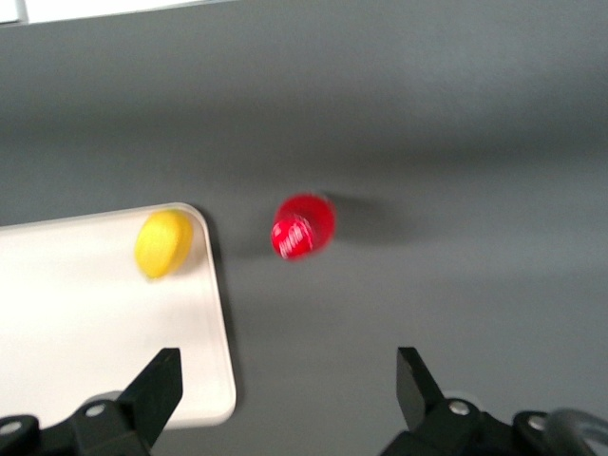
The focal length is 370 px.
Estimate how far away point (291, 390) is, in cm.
42.4
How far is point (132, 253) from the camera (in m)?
0.42
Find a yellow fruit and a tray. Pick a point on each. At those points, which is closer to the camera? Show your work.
Yellow fruit: pixel (163, 242), depth ≈ 36.7 cm
Tray: pixel (85, 320), depth ≈ 43.3 cm
Depths: 36.7 < 43.3
Answer: yellow fruit
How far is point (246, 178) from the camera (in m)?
0.41
